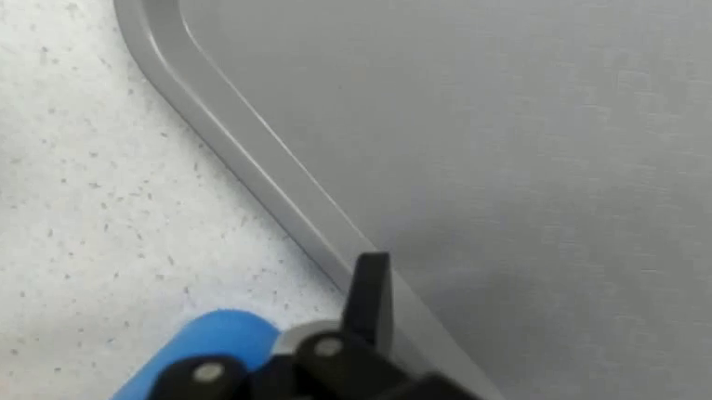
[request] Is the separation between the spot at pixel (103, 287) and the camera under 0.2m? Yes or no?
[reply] No.
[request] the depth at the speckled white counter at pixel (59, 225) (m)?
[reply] 0.321
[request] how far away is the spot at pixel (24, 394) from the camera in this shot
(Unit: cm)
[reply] 34.3
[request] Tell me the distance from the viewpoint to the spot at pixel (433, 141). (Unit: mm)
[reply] 296
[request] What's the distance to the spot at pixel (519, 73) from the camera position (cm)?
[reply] 28.6
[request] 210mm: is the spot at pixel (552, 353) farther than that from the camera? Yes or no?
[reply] Yes.
